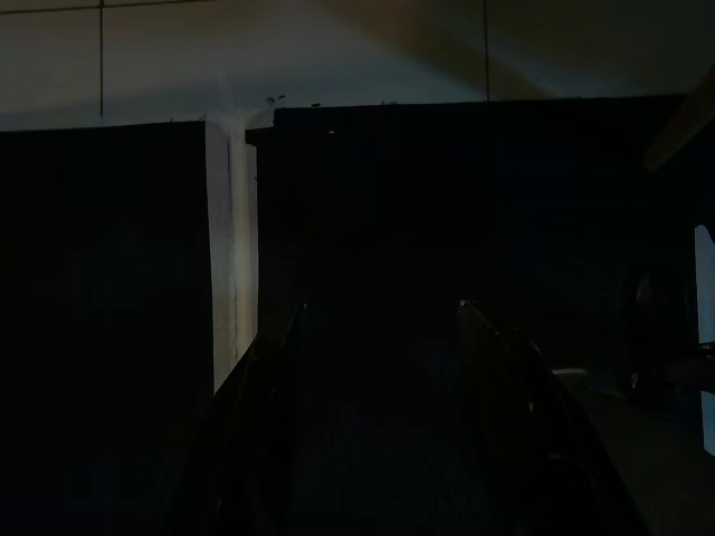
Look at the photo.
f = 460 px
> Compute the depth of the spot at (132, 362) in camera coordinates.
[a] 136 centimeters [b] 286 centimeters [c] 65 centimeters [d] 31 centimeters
c
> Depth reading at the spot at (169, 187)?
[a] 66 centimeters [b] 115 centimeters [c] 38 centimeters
a
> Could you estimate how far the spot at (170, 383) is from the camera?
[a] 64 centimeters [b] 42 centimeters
a
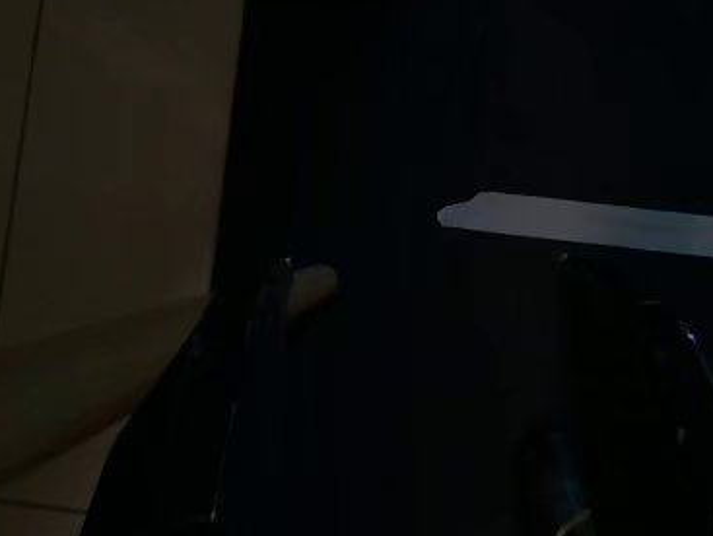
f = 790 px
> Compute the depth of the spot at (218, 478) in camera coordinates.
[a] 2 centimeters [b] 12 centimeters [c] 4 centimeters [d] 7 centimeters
d
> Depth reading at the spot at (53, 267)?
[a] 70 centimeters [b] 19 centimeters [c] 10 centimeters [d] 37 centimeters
a
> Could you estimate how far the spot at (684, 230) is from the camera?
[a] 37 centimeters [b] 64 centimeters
b
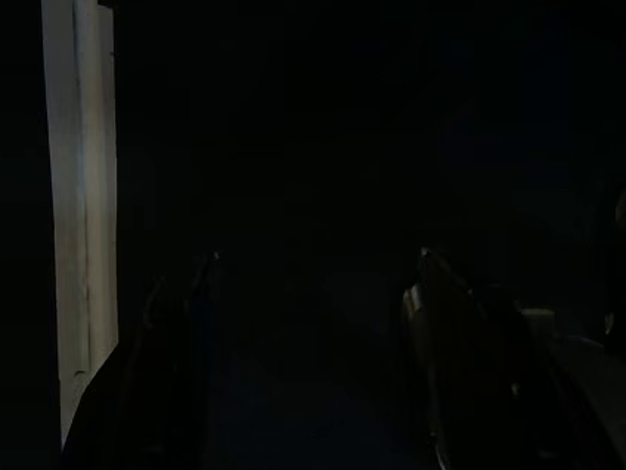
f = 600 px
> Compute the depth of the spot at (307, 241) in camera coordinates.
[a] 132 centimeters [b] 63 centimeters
b
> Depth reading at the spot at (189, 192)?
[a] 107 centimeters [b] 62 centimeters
b
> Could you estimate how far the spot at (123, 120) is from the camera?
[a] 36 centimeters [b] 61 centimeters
b
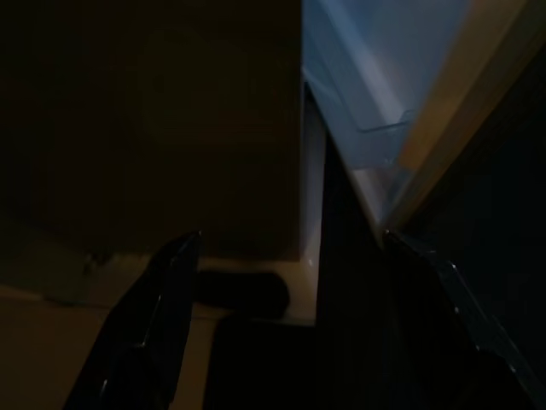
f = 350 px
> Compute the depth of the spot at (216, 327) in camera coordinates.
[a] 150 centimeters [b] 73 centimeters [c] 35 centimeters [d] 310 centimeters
b
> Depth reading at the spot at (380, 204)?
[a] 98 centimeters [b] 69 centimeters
b
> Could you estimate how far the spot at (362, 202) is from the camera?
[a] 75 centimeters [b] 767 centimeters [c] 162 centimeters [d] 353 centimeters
a
